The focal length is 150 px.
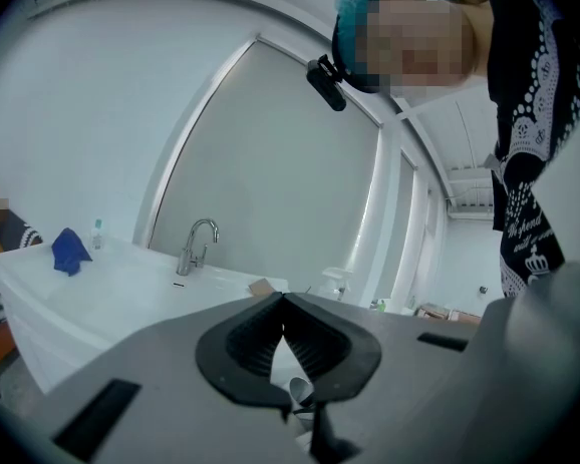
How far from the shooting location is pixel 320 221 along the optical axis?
116.0 centimetres

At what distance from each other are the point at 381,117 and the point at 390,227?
1.288m

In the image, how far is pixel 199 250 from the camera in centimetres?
77.4

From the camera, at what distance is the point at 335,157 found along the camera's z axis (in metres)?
1.163

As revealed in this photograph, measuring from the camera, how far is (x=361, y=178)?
134.5cm

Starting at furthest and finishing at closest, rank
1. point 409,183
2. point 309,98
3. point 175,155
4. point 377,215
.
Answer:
1. point 409,183
2. point 377,215
3. point 309,98
4. point 175,155

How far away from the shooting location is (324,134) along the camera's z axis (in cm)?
108.5

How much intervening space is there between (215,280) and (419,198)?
2.734 meters

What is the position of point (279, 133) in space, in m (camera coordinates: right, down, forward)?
(-0.066, -0.673, 0.912)

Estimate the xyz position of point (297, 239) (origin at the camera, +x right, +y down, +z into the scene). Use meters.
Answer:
(0.054, 0.050, 1.078)

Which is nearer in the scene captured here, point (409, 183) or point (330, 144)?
point (330, 144)

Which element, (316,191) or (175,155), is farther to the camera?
(316,191)

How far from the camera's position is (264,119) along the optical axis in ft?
2.784

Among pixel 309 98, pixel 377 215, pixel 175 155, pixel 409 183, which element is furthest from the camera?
pixel 409 183

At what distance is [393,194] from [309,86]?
4.229 feet

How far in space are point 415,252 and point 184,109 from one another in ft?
9.142

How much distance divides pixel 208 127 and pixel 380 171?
159.2 centimetres

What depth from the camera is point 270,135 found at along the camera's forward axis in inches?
34.79

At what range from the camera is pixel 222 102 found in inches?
27.88

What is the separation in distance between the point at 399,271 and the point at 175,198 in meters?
2.616

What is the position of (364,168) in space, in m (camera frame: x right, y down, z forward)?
(0.754, -0.621, 1.358)

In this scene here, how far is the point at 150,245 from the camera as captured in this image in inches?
25.30

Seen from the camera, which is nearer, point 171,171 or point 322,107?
point 171,171
